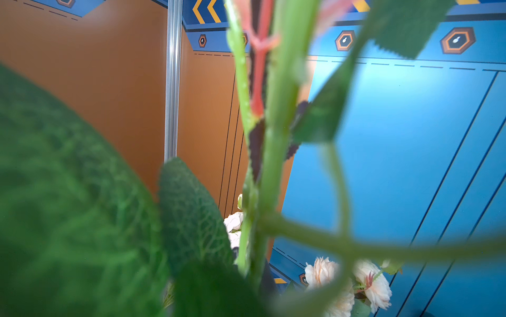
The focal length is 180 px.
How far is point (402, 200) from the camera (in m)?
0.424
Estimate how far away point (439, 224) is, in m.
0.395
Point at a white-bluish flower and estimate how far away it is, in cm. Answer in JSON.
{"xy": [378, 292], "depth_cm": 25.2}
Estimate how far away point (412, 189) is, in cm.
41.0
